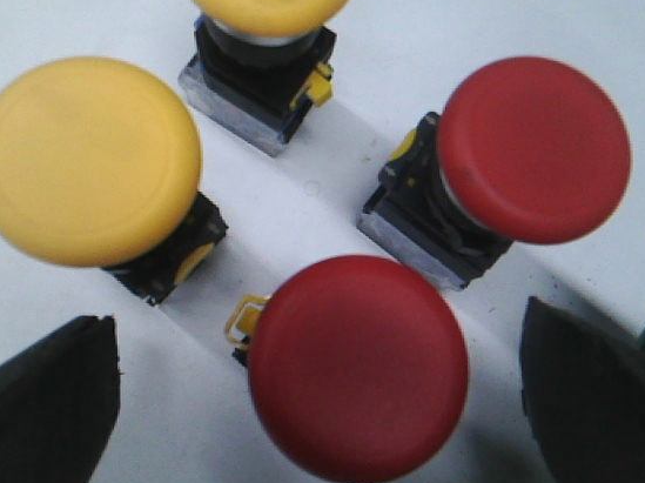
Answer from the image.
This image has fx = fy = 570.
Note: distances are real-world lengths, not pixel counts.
The distance from pixel 1,354 to pixel 103,458 is 0.04 m.
Of pixel 52,276 and pixel 125,95, the one farther from the camera is pixel 52,276.
The camera sees pixel 491,322 at a depth of 0.18 m.
The offset in depth of pixel 442,58 relative to pixel 103,458 is 0.04 m.
Between pixel 49,349 and pixel 1,354, the more distant from the lens is pixel 1,354.
Straight-line distance, pixel 125,95 to pixel 49,349: 0.04 m.
